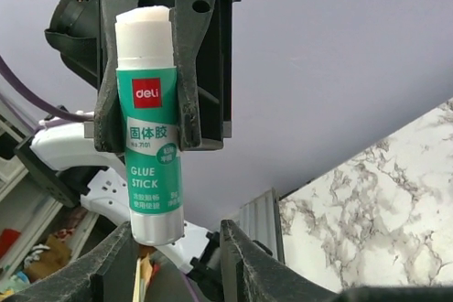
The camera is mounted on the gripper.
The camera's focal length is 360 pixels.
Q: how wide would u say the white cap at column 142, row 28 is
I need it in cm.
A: 1.7 centimetres
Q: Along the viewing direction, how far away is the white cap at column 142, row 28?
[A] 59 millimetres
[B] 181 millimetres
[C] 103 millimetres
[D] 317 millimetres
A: [C]
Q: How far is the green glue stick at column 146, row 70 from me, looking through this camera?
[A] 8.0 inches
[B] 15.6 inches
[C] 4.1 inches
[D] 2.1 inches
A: [C]
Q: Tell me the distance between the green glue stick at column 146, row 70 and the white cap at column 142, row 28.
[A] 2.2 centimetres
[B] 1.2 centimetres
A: [B]
